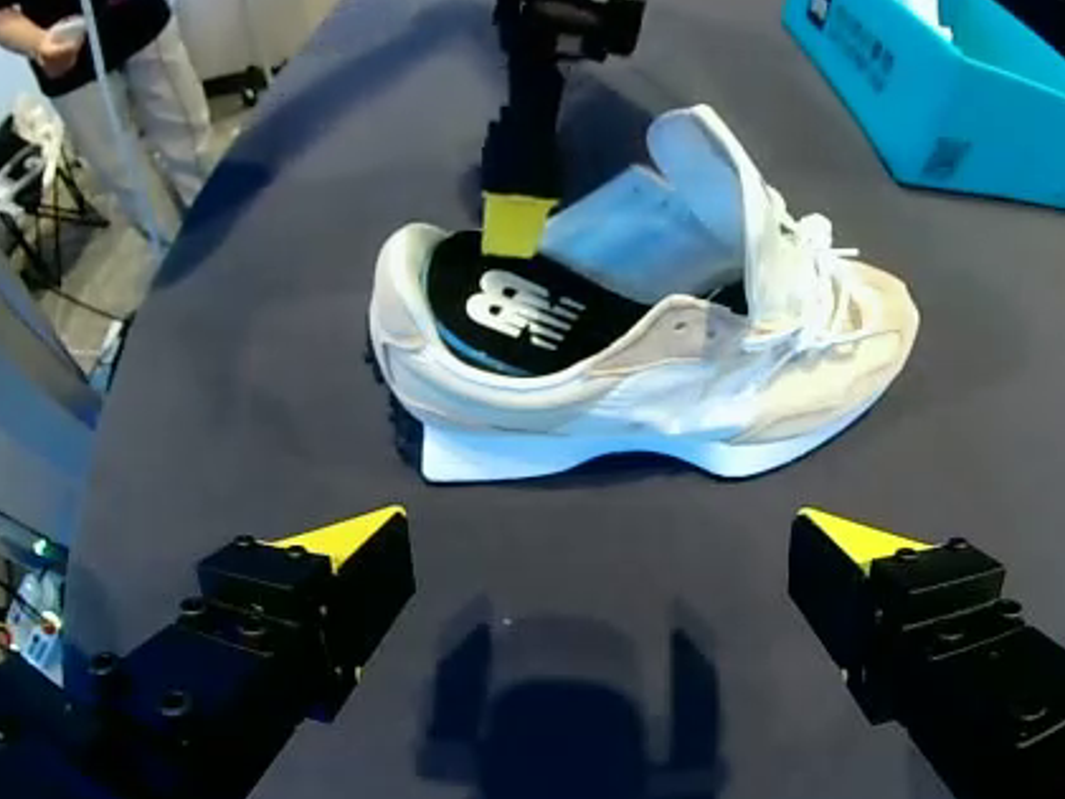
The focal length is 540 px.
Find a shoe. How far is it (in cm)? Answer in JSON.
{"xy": [696, 323], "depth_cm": 18.9}
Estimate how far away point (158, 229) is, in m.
1.057
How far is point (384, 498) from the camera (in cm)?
24.6
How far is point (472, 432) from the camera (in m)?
0.239
